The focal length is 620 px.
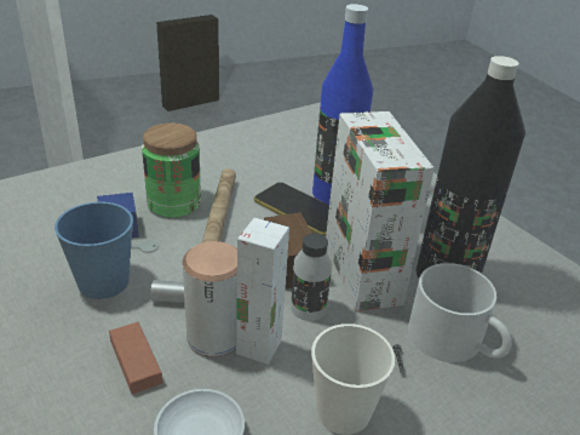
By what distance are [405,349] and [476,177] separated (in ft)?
0.726

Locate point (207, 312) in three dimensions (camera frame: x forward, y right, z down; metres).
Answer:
(0.666, -0.089, 0.102)

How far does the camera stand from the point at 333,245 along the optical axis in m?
0.853

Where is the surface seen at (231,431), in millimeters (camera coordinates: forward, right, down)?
(622, -59, 216)

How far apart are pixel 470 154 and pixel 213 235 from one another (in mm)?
363

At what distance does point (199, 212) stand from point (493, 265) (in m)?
0.443

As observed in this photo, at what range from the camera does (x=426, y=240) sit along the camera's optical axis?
807 millimetres

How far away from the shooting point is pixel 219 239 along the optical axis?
864 mm

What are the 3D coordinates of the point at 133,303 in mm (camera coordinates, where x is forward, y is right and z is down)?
(775, -195, 107)

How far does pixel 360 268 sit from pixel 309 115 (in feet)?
1.830

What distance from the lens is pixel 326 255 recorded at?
2.386 feet

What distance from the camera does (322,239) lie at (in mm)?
725

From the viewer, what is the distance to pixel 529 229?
8.578ft

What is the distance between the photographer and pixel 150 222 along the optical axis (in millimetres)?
915

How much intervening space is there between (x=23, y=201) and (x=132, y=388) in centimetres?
42.0

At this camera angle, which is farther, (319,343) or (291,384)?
(291,384)

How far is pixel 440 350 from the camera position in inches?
28.17

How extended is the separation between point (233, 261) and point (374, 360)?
18.3 centimetres

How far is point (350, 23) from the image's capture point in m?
0.836
